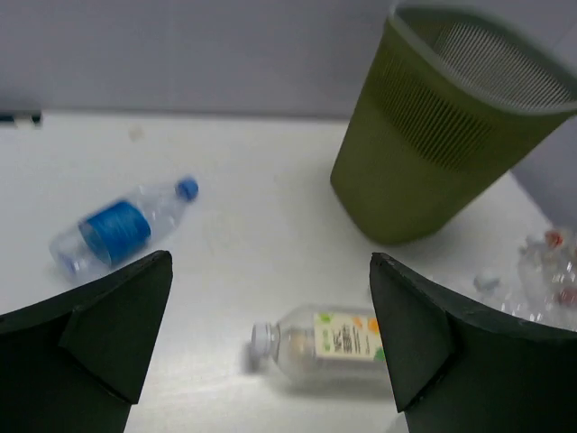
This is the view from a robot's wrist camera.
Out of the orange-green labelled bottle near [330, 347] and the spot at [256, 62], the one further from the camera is the spot at [256, 62].
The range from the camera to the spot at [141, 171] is 0.587 m.
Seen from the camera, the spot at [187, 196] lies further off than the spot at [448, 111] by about 0.165 m.
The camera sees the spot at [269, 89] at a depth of 0.698 m.
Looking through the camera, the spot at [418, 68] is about 0.409 m away.
